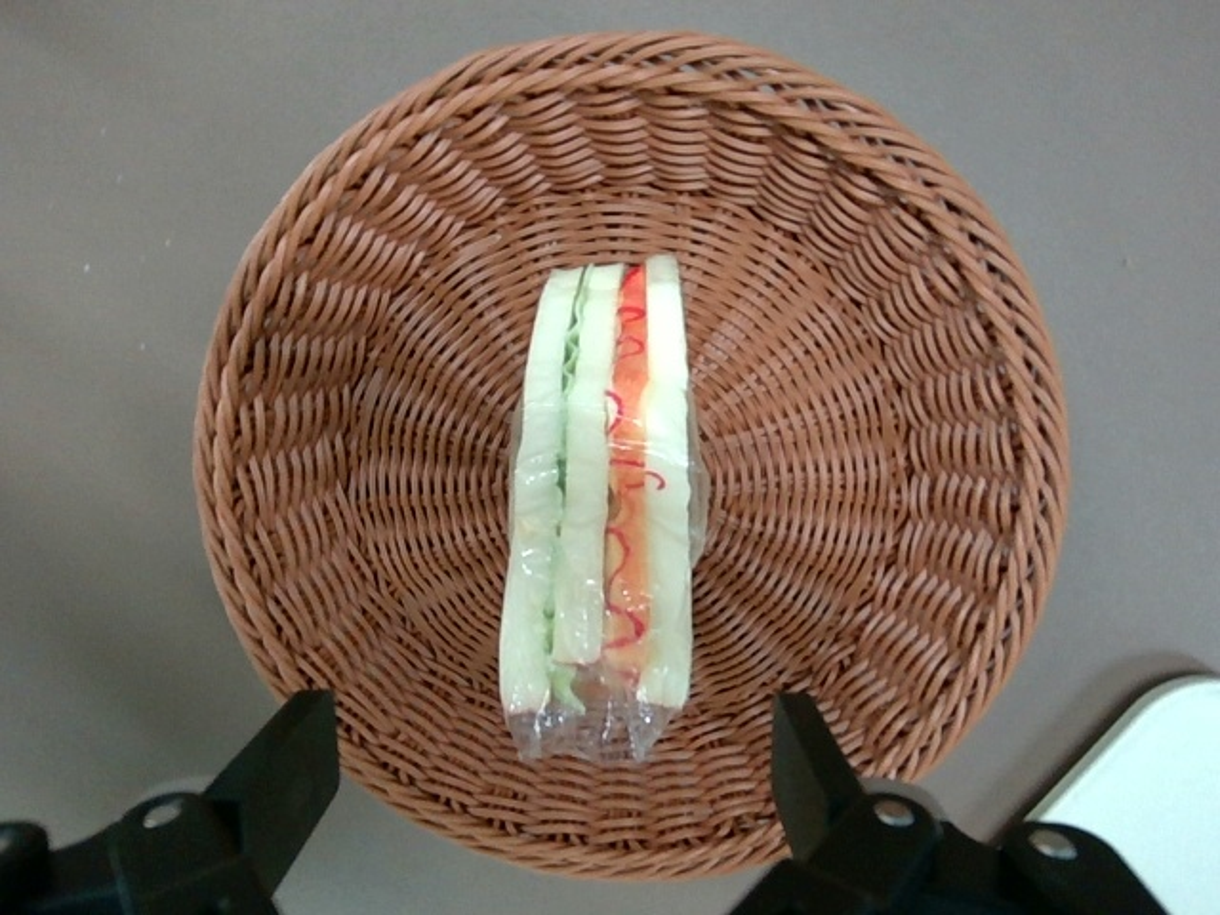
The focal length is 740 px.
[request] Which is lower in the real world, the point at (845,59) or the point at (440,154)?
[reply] The point at (845,59).
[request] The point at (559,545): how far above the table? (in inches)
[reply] About 4.2 inches.
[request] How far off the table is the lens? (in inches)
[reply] About 11.6 inches.
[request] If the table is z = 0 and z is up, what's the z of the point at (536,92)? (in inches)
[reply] About 2.0 inches.
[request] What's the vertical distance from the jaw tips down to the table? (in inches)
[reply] About 5.8 inches.
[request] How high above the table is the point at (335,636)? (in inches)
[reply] About 1.4 inches.
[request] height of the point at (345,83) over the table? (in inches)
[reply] About 0.0 inches.
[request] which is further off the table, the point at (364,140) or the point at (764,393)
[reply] The point at (364,140).
